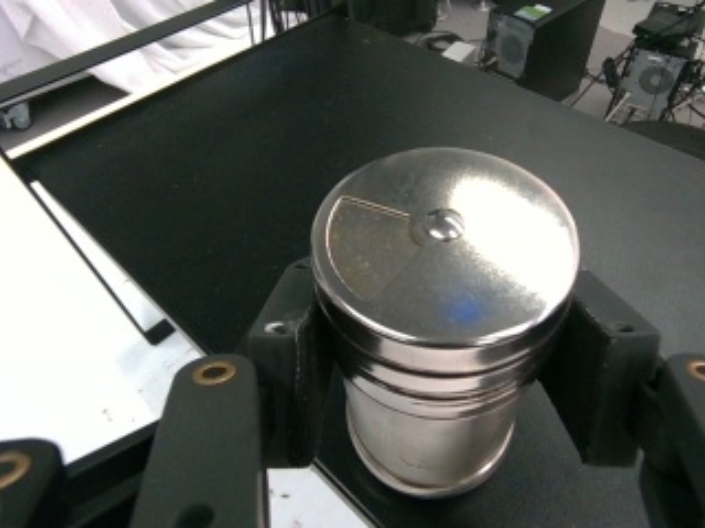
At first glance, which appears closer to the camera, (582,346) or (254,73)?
(582,346)

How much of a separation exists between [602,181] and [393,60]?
0.458 ft

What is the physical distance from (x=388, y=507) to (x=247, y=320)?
0.076 metres

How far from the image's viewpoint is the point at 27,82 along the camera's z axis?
215 millimetres

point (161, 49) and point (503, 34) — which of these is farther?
point (161, 49)

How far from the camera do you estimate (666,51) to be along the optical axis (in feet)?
3.993

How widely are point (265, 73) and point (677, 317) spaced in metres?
0.235

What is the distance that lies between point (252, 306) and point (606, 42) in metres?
2.280

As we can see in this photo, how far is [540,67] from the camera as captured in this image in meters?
1.444

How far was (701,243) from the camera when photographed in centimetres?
17.1

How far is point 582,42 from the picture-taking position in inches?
60.38

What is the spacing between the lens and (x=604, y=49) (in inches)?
74.54

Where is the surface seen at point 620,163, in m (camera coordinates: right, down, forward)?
(0.118, -0.044, 0.202)

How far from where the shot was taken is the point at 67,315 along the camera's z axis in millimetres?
363

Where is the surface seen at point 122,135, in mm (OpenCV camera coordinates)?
(-113, -64, 244)

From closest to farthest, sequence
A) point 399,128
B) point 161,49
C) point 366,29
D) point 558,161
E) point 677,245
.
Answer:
point 677,245 < point 558,161 < point 399,128 < point 366,29 < point 161,49

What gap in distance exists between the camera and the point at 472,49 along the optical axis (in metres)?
1.912
